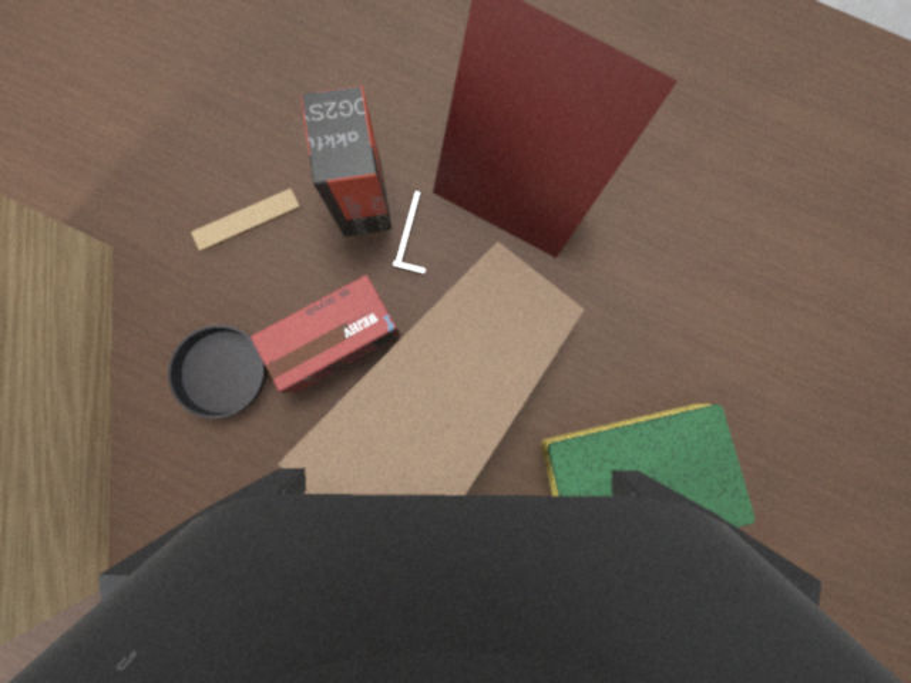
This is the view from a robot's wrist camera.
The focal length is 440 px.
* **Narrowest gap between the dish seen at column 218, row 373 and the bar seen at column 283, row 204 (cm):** 5.5
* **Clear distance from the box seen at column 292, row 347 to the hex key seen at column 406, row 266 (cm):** 1.9
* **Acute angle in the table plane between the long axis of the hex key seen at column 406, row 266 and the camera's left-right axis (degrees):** 76
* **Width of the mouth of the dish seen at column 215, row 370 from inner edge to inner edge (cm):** 5.5
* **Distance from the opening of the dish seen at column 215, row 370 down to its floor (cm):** 1.0
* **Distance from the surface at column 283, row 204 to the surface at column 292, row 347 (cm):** 10.8
